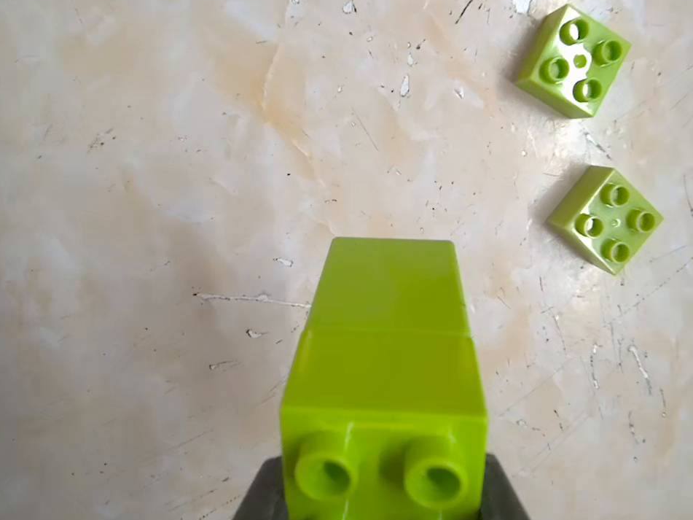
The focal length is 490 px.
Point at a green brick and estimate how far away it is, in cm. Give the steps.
Pixel: (383, 414)
Opposite edges: (283, 451), (484, 451)
Size in pixels = 484 − 283 = 201 px
Real size ≈ 3.1 cm
Distance = focal length × real size ÷ size in pixels = 490 × 3.1 ÷ 201 = 7.6 cm
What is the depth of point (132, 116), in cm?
20.7
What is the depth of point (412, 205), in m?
0.220
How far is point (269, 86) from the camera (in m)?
0.209
